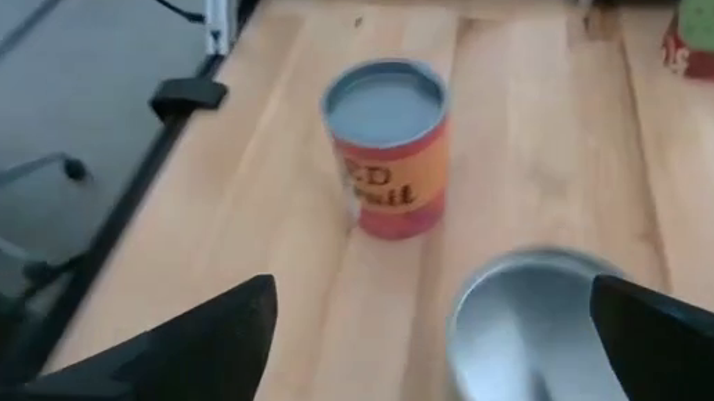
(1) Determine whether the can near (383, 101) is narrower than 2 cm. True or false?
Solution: False
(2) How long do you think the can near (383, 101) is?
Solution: About 10.1 cm
